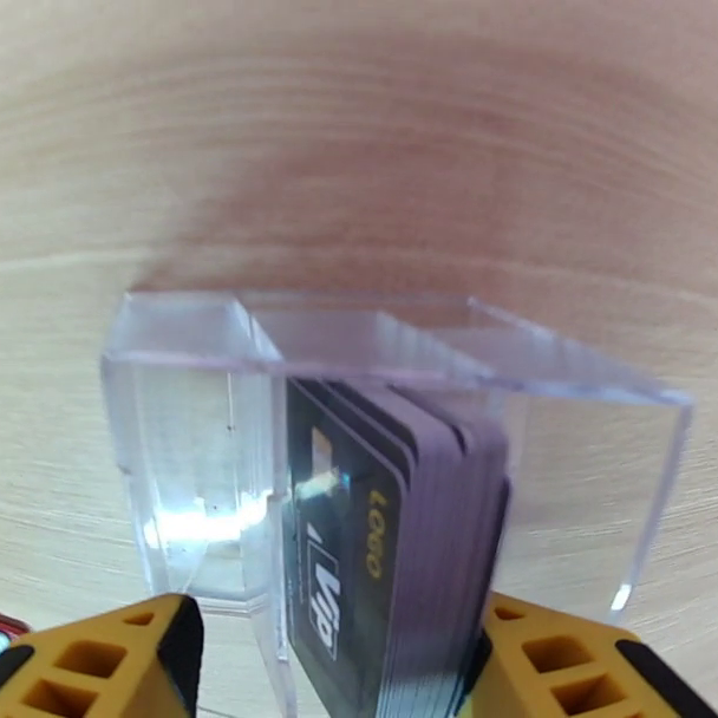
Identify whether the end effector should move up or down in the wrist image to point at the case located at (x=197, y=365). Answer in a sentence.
Go up.
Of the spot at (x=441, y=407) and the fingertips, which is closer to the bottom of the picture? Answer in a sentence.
The fingertips are nearer the bottom of the picture than the spot at (x=441, y=407).
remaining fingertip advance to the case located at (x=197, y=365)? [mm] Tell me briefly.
Around 55 millimetres to go.
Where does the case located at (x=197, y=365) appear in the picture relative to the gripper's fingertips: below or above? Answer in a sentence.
The case located at (x=197, y=365) appears above the gripper's fingertips in the picture.
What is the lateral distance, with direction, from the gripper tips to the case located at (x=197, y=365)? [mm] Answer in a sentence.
It's 33 millimetres to the left.
